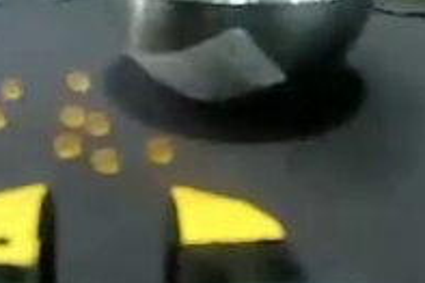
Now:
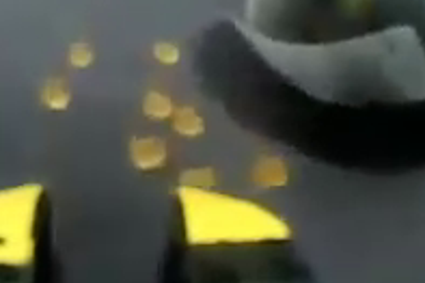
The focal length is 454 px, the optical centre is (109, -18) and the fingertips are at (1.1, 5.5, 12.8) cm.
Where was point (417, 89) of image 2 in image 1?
[260, 78]
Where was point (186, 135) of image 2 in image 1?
[97, 134]
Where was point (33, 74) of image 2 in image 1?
out of view
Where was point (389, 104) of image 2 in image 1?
[244, 93]
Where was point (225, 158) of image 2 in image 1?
[127, 146]
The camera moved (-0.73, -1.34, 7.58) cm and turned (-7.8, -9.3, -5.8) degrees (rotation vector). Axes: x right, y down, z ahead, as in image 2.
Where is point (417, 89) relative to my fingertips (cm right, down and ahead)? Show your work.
Same point in image 1: (260, 78)
Lens distortion: too large to triangulate
Depth by eye ≈ 15.5 cm
Right of the camera ≈ 12.9 cm
Down from the camera ≈ 4.5 cm
Offset = (right, down, depth) − fingertips = (12.9, 4.5, 15.5) − (1.1, 5.5, 12.8) = (11.8, -1.0, 2.7) cm
Would the fingertips close on that exact spot? no
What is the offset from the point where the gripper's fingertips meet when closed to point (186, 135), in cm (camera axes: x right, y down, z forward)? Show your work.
Same point in image 1: (97, 134)
Lens distortion: significant, but it mostly cancels in the depth
Corrected for the turn = (97, 134) rotated by (7.8, 9.3, 5.8) degrees = (158, 70)
Parallax in y = 70 − 135 = -65 px
Pixels from centre = 70 − (-18) = 88 px
Depth = (focal length × move down − pixels from centre × move ahead) / parallax = (454 × (-1.34) − 88 × 7.58) / (-65) = (-608.36 − 667.04) / (-65) = -1275.4 / (-65) = 19.6 cm
Right of the camera ≈ 3.5 cm
Down from the camera ≈ 6.9 cm
Offset = (right, down, depth) − fingertips = (3.5, 6.9, 19.6) − (1.1, 5.5, 12.8) = (2.4, 1.4, 6.8) cm
Would the fingertips close on that exact spot? no
